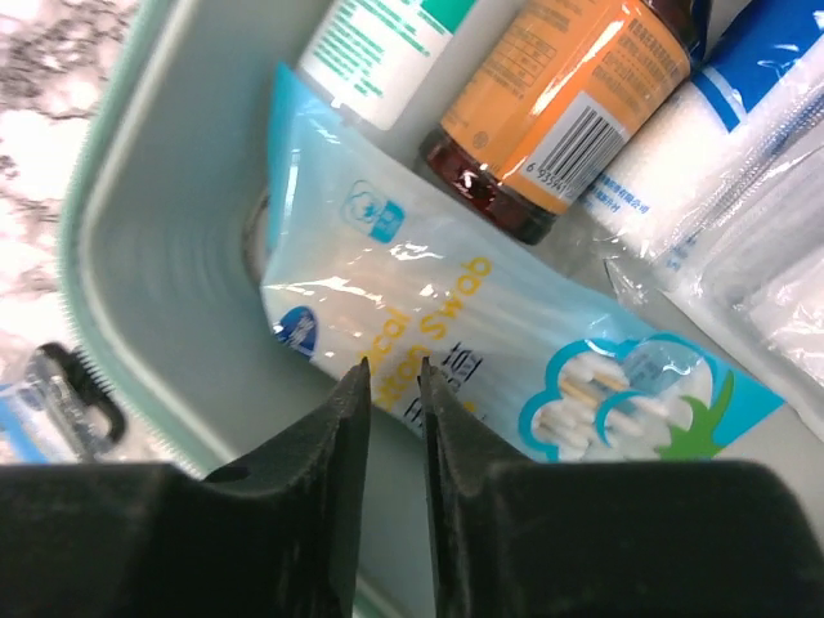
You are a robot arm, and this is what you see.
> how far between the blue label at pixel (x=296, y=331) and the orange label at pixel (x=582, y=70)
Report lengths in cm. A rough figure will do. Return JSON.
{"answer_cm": 11}
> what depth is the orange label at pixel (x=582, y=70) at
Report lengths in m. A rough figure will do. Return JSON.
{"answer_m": 0.12}
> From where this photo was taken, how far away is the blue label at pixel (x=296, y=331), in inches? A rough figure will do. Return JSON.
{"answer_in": 6}
